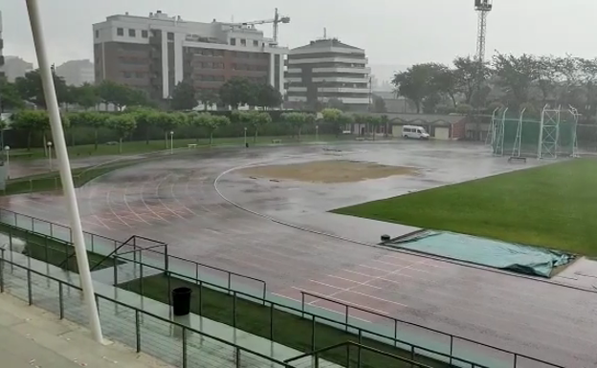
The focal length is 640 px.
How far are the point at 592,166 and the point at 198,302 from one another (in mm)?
40124

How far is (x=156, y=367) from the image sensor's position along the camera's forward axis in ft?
30.2

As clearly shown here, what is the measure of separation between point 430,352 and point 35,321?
267 inches

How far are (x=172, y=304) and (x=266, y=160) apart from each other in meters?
37.4

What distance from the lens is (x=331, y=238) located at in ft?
74.3

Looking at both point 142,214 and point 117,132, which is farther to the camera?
point 117,132

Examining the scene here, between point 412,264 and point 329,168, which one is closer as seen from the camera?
point 412,264

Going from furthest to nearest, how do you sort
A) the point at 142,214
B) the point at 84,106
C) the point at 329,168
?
the point at 84,106
the point at 329,168
the point at 142,214

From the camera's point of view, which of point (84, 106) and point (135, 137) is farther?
point (84, 106)

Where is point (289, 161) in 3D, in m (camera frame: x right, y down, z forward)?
(-0.70, -1.78, 49.69)

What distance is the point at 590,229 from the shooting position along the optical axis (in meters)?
24.1

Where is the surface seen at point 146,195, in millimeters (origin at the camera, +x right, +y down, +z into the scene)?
(-7478, 566, 31594)

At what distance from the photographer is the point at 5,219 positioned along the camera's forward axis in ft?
79.7

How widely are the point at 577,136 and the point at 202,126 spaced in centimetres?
3924

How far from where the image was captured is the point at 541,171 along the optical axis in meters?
43.3

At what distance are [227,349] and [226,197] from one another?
21.7 m

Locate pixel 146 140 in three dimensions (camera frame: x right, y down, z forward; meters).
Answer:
(-14.76, -4.28, 62.38)

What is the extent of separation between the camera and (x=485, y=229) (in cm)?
2412

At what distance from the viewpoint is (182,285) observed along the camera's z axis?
52.6 ft

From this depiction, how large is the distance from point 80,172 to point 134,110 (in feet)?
79.9

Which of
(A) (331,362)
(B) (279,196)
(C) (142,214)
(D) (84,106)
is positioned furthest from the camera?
(D) (84,106)

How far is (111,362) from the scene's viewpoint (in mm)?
9406

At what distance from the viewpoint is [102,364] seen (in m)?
9.34
